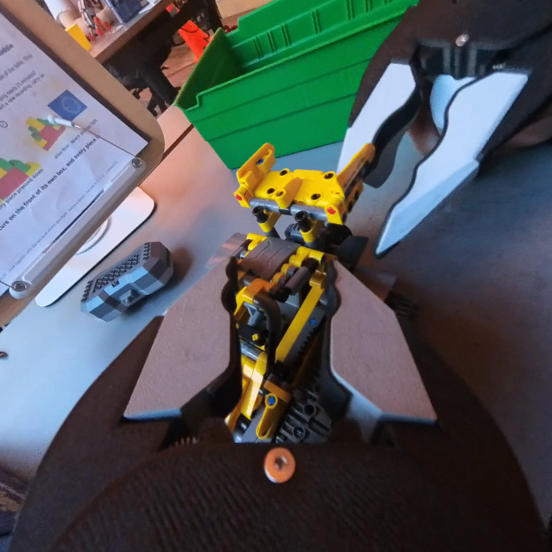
### The stand at [149, 120] nearer to the lens than the grey table at [473, 277]?
No

### Point [367, 512] nearer to the lens than the green plastic bin at [274, 88]?
Yes

### Point [361, 0] nearer to the lens than the grey studded block at [129, 284]?
No

### Point [532, 371] nearer to the lens than point [209, 132]?
Yes

### Point [239, 103] nearer to the lens than point [434, 228]?
No

